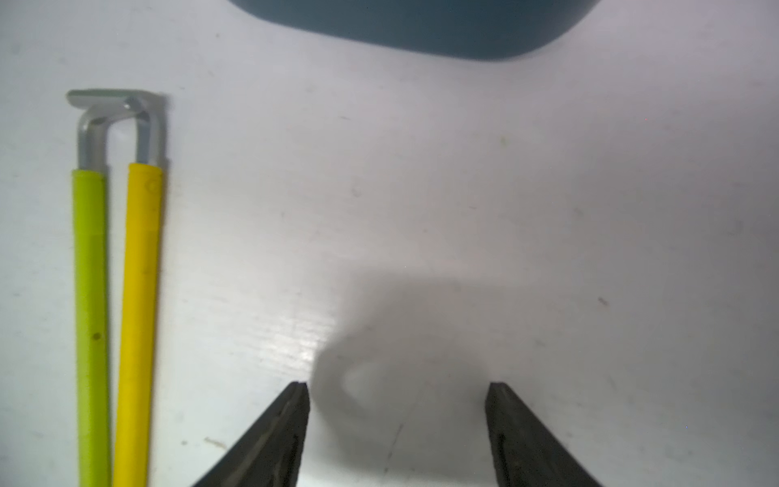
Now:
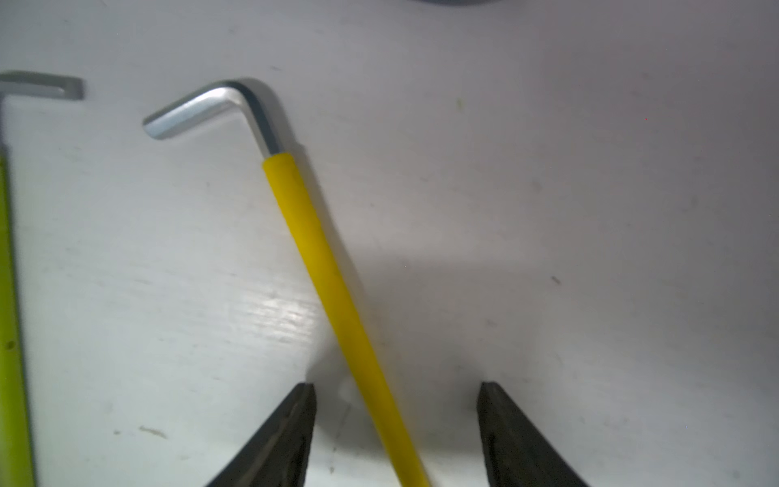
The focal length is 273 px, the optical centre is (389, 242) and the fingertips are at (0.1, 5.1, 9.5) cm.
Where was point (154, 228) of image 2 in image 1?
[235, 252]
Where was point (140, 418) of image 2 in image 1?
[206, 429]
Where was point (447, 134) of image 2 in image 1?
[491, 168]
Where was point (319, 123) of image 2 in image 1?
[379, 160]
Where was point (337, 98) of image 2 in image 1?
[395, 140]
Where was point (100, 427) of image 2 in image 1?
[170, 436]
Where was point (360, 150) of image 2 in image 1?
[413, 183]
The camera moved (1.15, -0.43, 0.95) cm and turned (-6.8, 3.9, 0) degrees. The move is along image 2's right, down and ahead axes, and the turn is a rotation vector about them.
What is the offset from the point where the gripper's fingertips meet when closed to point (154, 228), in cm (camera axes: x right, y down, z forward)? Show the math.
Same point in image 1: (235, 252)
Lens distortion: small
Corrected for the turn = (235, 252) rotated by (6.8, -3.9, 0) degrees = (209, 219)
Shift in x = 209 - 154 = 55 px
Pixels from centre = 209 - 389 = -180 px
Depth = (focal length · move right - pixels from centre · move ahead) / shift = (273 · 1.15 - (-180) · 0.95) / 55 = (313.95 - (-171)) / 55 = 484.95 / 55 = 8.8 cm
Right of the camera = (x - centre x) · depth / focal length = (154 - 389) · 8.8 / 273 = -7.6 cm
Down from the camera = (y - centre y) · depth / focal length = (228 - 242) · 8.8 / 273 = -0.5 cm
From the fingertips = (right, down, depth) - fingertips = (-7.6, -0.5, 8.8) - (0.1, 5.1, 9.5) = (-7.7, -5.6, -0.7) cm
Between the fingers? no
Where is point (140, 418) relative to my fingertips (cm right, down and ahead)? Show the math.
Same point in image 1: (206, 429)
Lens distortion: small
Corrected for the turn = (206, 429) rotated by (6.8, -3.9, 0) degrees = (192, 392)
Shift in x = 192 - 140 = 52 px
Pixels from centre = 192 - 389 = -197 px
Depth = (focal length · move right - pixels from centre · move ahead) / shift = (273 · 1.15 - (-197) · 0.95) / 52 = (313.95 - (-187.15)) / 52 = 501.1 / 52 = 9.6 cm
Right of the camera ≈ -8.8 cm
Down from the camera ≈ 5.8 cm
From the fingertips = (right, down, depth) - fingertips = (-8.8, 5.8, 9.6) - (0.1, 5.1, 9.5) = (-8.9, 0.7, 0.1) cm
Between the fingers? no
